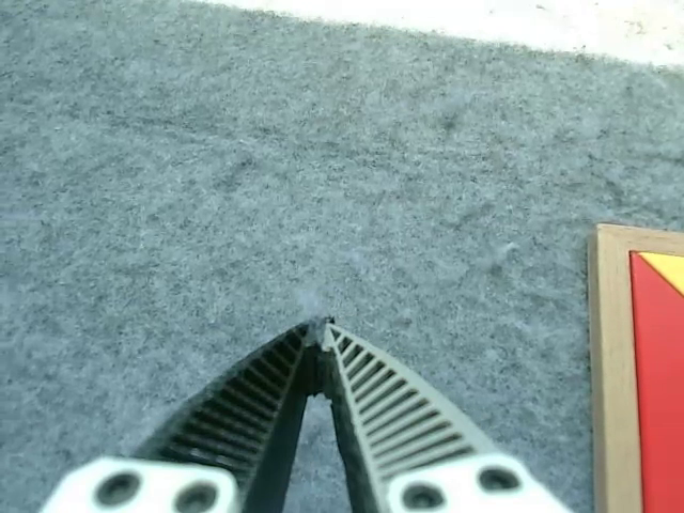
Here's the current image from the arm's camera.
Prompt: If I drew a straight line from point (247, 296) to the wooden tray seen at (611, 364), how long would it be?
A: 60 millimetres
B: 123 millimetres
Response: B

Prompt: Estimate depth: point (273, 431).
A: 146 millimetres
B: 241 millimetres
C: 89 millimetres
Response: C

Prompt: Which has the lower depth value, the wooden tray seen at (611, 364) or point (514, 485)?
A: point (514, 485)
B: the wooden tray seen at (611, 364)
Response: A

